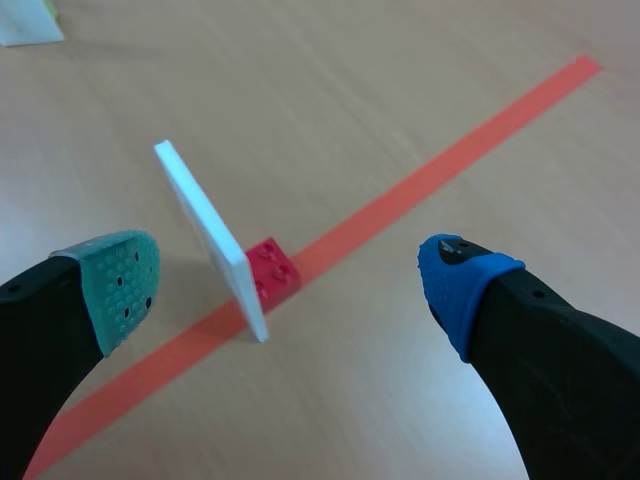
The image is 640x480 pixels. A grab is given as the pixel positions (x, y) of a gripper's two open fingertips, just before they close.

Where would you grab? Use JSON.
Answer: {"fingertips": [[187, 248], [246, 213]]}

